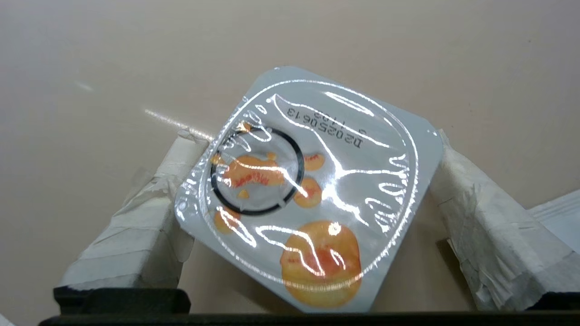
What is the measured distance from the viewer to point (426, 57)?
9.27 inches

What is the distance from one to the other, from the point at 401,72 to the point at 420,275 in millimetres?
266

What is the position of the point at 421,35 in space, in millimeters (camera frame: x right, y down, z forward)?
(106, -104, 240)

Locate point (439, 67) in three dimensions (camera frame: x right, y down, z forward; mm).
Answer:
(118, -77, 234)

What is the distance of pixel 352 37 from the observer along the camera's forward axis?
24.7cm

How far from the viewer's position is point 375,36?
0.24 metres

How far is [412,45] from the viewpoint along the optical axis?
0.782ft

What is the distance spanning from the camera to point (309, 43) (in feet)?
0.83

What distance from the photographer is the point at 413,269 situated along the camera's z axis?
0.38m

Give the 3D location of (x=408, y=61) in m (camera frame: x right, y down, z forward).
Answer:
(0.094, -0.083, 0.237)

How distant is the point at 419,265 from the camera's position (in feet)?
1.23

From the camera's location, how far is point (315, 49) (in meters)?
0.25

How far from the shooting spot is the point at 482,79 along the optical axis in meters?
0.23
